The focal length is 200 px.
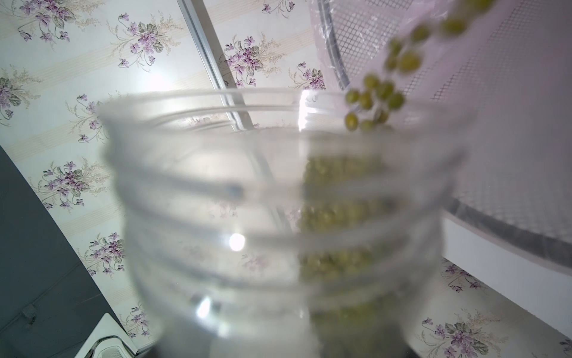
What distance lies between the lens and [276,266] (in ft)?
0.475

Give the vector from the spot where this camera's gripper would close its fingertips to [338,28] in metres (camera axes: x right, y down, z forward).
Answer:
(0.043, -0.157, 0.059)

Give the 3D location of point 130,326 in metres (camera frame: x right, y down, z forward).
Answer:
(-0.478, 0.442, 0.630)

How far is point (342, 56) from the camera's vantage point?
0.160 meters

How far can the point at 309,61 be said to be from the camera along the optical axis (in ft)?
1.883

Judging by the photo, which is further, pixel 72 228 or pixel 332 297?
pixel 72 228

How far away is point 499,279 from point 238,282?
545 millimetres

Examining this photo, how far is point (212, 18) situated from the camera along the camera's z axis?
0.517m

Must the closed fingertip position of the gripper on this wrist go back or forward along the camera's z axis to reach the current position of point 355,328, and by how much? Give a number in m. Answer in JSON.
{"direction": "back", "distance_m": 0.030}

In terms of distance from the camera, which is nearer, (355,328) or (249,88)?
(355,328)

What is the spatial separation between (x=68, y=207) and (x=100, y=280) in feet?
0.723

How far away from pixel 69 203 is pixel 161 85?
0.394 m

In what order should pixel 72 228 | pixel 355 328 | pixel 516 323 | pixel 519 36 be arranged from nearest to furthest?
pixel 355 328
pixel 519 36
pixel 516 323
pixel 72 228

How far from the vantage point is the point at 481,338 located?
16.07 inches

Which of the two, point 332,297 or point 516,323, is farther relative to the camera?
point 516,323

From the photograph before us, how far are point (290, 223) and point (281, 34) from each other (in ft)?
1.829

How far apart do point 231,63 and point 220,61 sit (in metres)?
0.029

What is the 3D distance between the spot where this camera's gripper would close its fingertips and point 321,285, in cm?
8.7

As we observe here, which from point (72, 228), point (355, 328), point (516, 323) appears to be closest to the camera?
point (355, 328)

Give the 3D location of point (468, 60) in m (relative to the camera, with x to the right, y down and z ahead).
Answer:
(0.137, -0.080, 0.148)

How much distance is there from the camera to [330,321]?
0.147m

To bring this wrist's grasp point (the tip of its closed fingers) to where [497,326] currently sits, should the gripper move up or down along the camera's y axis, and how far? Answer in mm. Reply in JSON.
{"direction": "down", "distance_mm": 240}

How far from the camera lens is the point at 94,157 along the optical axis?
0.540 meters

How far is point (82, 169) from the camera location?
1.775 ft

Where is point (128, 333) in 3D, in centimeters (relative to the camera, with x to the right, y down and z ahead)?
(-48.5, 46.2, 63.2)

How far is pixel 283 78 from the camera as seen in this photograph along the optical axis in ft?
1.888

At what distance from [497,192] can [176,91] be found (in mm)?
620
